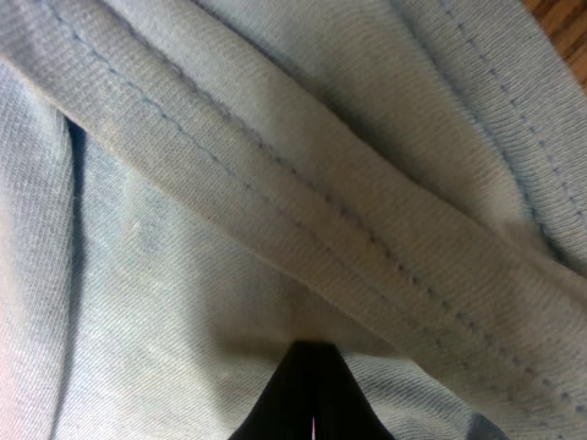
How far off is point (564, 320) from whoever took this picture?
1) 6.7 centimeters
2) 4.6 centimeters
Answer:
1
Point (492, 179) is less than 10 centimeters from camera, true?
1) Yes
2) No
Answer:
1
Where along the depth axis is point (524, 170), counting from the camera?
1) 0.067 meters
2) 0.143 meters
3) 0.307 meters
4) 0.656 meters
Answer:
1
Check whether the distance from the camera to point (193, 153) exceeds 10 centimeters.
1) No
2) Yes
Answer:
1
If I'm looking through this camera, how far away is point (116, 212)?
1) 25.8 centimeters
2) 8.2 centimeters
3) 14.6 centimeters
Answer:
2
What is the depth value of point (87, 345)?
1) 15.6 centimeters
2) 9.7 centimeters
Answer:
2
